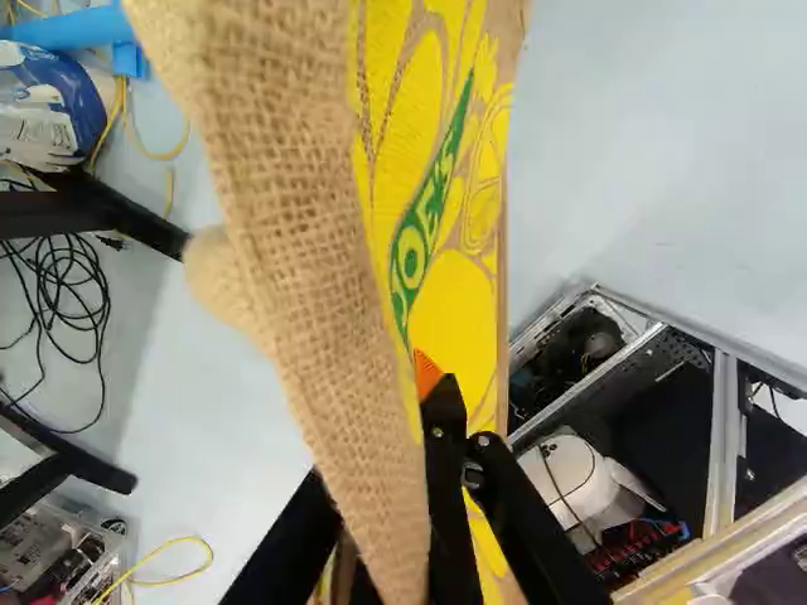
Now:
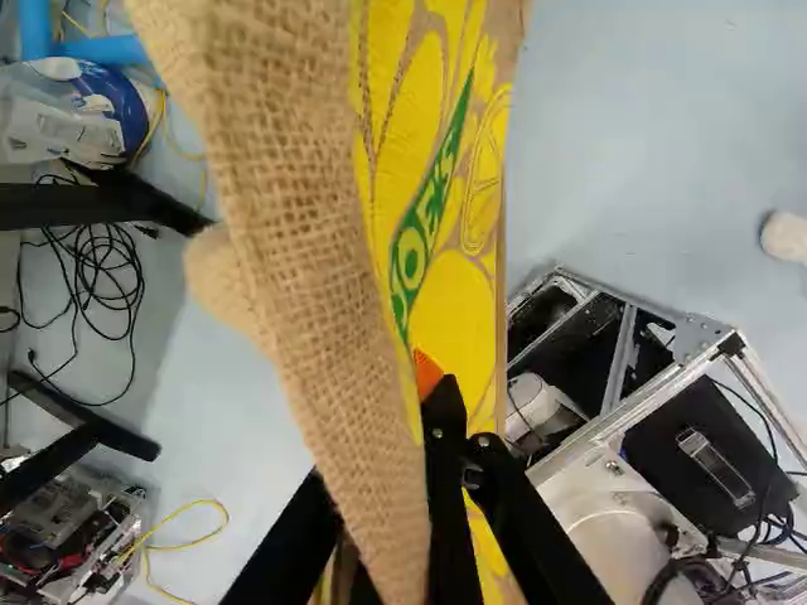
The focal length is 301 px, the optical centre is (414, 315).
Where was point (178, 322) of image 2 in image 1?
[149, 344]
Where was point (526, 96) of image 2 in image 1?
[555, 75]
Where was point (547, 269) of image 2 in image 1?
[580, 286]
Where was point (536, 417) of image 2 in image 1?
[588, 507]
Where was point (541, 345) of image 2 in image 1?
[585, 394]
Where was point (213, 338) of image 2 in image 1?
[189, 362]
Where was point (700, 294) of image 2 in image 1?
[760, 314]
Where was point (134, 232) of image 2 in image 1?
[96, 243]
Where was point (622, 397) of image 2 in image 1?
[737, 512]
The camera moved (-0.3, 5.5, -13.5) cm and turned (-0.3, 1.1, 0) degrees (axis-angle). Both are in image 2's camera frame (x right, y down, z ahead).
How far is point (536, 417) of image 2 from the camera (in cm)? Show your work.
Match in image 1: (588, 507)
Lens distortion: small
Without the rotation = (588, 507) rotated by (0.3, -1.1, 0) degrees = (580, 503)
Shift in y = 503 - 417 = 86 px
Pixels from centre = 503 - 315 = 188 px
Depth = (focal length × move down - pixels from centre × move ahead) / shift = (301 × 5.5 - 188 × (-13.5)) / 86 = (1655.5 - (-2538)) / 86 = 4193.5 / 86 = 48.8 cm
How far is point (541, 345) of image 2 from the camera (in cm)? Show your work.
Match in image 1: (585, 394)
Lens distortion: small
Without the rotation = (585, 394) rotated by (0.3, -1.1, 0) degrees = (577, 391)
Shift in y = 391 - 345 = 46 px
Pixels from centre = 391 - 315 = 76 px
Depth = (focal length × move down - pixels from centre × move ahead) / shift = (301 × 5.5 - 76 × (-13.5)) / 46 = (1655.5 - (-1026)) / 46 = 2681.5 / 46 = 58.3 cm
